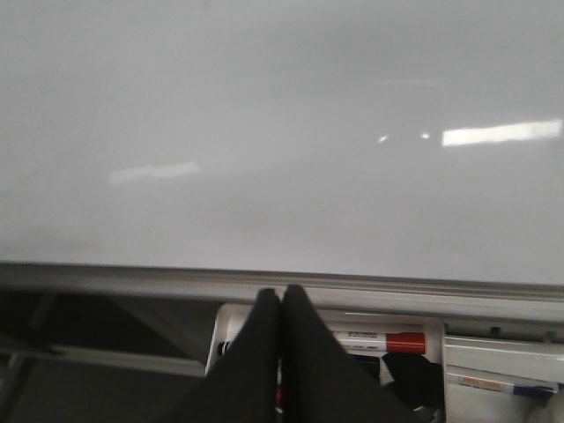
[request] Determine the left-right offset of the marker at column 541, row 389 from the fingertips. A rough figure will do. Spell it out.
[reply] twenty-one centimetres right
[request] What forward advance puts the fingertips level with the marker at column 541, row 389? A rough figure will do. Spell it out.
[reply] seventeen centimetres
